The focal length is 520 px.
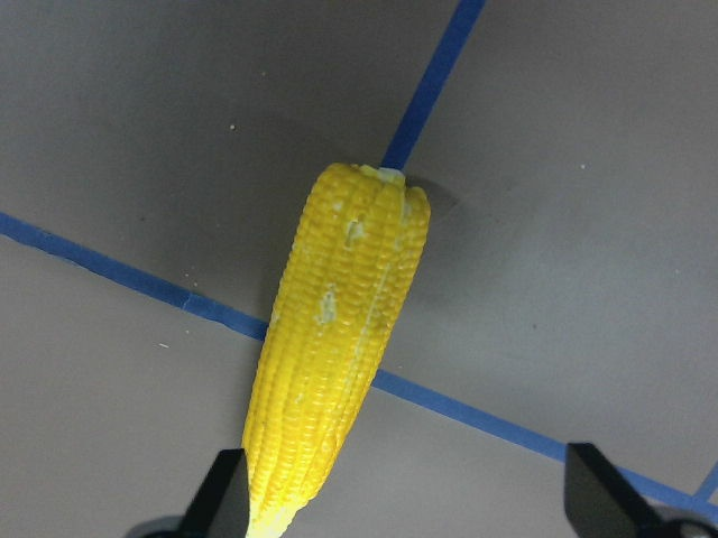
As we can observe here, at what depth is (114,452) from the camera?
0.255m

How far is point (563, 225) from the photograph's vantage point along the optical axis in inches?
9.46

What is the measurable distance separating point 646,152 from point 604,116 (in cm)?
2.7

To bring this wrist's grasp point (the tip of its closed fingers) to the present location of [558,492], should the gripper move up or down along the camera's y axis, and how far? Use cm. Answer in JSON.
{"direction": "down", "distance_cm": 5.9}

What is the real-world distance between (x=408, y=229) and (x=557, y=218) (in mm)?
86

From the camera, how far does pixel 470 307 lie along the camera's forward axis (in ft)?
0.812

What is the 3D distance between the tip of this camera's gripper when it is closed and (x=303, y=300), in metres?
0.069

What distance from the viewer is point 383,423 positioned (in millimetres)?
259

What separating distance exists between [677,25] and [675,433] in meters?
0.198

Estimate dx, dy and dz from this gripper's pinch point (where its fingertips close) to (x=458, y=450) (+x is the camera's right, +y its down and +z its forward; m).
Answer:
(0.037, 0.034, 0.104)

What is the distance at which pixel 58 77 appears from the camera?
0.701 ft

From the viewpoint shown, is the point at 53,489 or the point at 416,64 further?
the point at 53,489

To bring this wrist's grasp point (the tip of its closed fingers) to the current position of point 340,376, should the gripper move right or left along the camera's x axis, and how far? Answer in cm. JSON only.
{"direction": "left", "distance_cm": 2.1}

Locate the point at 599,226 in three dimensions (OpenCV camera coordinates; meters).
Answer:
(0.110, -0.021, 0.241)

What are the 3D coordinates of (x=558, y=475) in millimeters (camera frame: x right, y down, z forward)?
(102, 107, 271)

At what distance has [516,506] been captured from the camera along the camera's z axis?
0.900ft

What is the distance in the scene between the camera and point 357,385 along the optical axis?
0.209m

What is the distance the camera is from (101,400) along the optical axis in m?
0.248

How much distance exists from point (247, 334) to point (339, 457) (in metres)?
0.079

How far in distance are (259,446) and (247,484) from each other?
71mm

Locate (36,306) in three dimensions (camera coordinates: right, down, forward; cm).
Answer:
(-14.8, 1.6, 23.6)

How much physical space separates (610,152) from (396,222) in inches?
4.47

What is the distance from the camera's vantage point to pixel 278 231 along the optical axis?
0.234 meters

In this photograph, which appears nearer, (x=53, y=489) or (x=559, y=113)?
(x=559, y=113)
